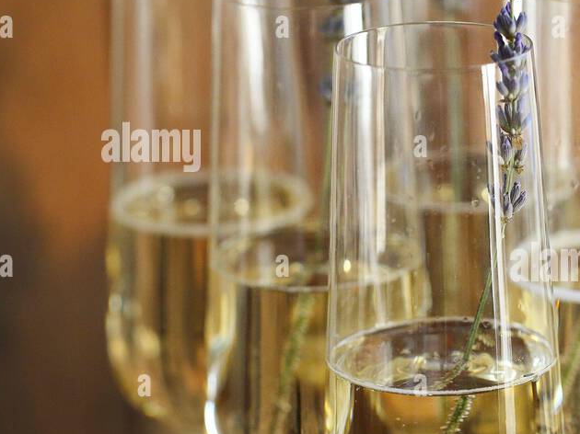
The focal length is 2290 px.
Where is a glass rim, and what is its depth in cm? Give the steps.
Location: (428, 25)
Opposite edges: (335, 49), (534, 46)
Size in the image = √((534 − 335)² + (49 − 46)²) = 199 px
Real size ≈ 4.6 cm
Depth = focal length × real size ÷ size in the image = 2290 × 4.6 ÷ 199 = 52.9 cm
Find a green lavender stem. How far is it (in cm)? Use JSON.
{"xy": [296, 335], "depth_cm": 60.2}
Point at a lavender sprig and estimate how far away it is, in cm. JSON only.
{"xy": [500, 200], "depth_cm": 51.6}
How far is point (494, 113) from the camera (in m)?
0.511
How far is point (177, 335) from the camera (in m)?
0.699
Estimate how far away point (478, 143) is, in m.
0.513
